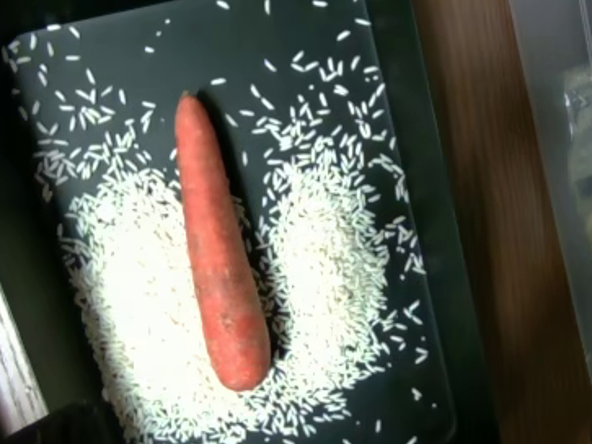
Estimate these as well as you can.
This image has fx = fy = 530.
Looking through the camera, the surface at (75, 266) is about 25.8 cm away.
Between the surface at (354, 84) and the surface at (79, 281), the distance is 16.0 cm.
The distance between the camera and the surface at (273, 227) comes out to 25.9 cm.
The distance from the camera to the surface at (384, 44) is 24.4 cm.
The depth at the surface at (354, 84) is 25.3 cm.
In camera coordinates, the surface at (439, 69) has a depth of 25.4 cm.
